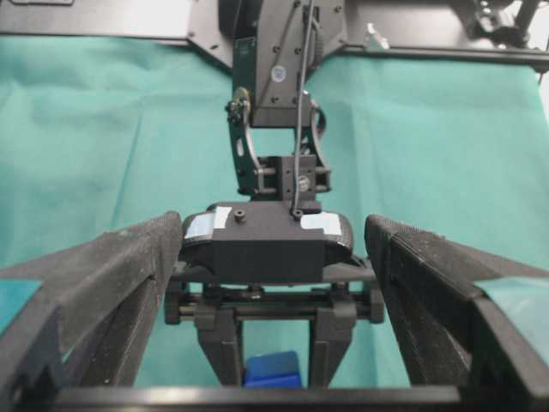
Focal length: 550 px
1. Is the distance from the camera to pixel (198, 371) smaller than the distance from the camera to pixel (68, 57)? Reply YES or NO.
YES
2. What's the as-the-crow-flies distance from pixel (397, 15) to pixel (265, 118)? Reply in plain English.
Pixel (265, 118) lies at a distance from pixel (397, 15) of about 0.506 m.
3. Identify the one closer to the camera: pixel (491, 125) or pixel (397, 15). Reply in plain English.
Between pixel (397, 15) and pixel (491, 125), the nearer to the camera turns out to be pixel (491, 125).
4. How far back from the lens is pixel (265, 118)? Reply in plain English.
The camera sees pixel (265, 118) at a depth of 0.309 m.
5. How far is pixel (268, 145) from where the picture was taken? Reply in plain English.
Pixel (268, 145) appears at a camera distance of 0.571 m.
6. Work out how far pixel (268, 145) is from pixel (68, 57). Reply in plain English.
Taking depth into account, pixel (268, 145) and pixel (68, 57) are 0.268 m apart.
